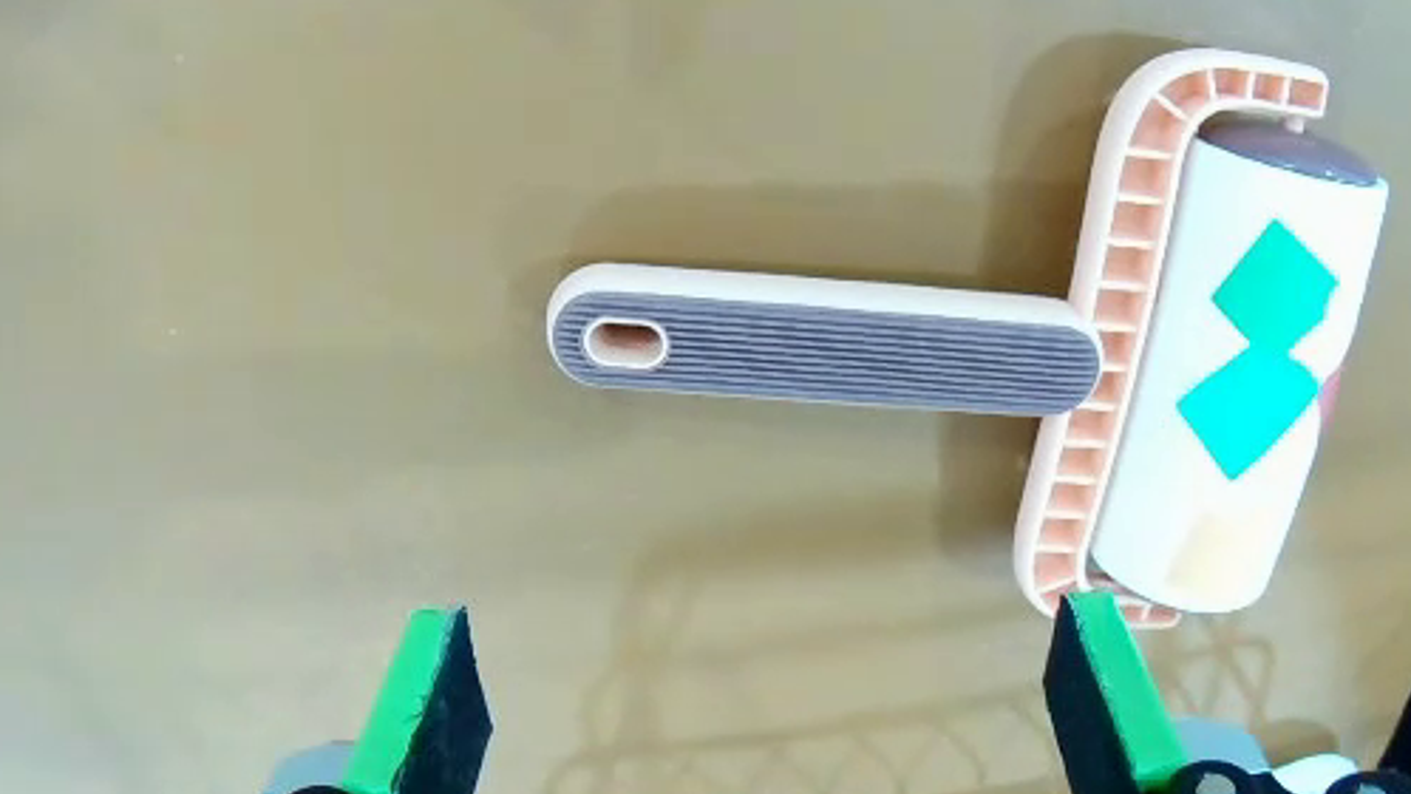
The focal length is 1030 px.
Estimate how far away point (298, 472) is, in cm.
22.4
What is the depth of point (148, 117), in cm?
18.8
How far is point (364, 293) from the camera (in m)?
0.210
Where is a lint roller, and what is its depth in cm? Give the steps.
Position in the image: (653, 327)
Edges: (547, 320), (1101, 360)
Span in pixels = √((1101 − 547)² + (360 − 320)²) = 555 px
Physical span ≈ 11.8 cm
Depth = focal length × physical span / span in pixels = 1030 × 11.8 / 555 = 21.9 cm
